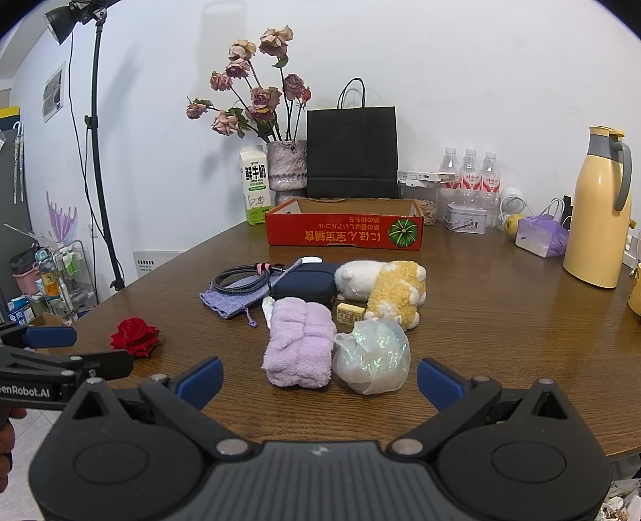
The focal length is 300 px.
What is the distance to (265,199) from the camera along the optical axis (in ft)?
2.730

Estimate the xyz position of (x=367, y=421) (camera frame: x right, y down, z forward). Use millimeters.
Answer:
(36, 104, 216)

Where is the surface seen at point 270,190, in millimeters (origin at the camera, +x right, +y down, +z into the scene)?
(-153, -294, 854)

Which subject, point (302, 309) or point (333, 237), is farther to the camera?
point (333, 237)

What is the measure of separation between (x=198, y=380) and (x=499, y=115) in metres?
0.958

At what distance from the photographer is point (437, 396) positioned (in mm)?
107

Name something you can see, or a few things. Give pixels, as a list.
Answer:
- yellow thermos (595, 208)

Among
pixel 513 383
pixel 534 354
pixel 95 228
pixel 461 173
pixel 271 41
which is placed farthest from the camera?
pixel 95 228

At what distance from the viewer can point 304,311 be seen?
265 millimetres

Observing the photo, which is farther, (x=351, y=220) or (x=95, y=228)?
(x=95, y=228)

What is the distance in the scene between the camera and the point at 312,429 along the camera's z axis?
0.693 feet

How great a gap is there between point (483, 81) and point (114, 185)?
159.1cm

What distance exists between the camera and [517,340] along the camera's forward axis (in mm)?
290

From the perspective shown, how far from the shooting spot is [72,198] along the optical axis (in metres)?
1.279

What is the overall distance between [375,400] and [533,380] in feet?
0.535

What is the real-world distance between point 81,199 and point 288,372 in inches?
71.18

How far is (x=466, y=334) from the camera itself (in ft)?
1.021

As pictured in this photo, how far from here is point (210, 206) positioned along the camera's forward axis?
41.57 inches
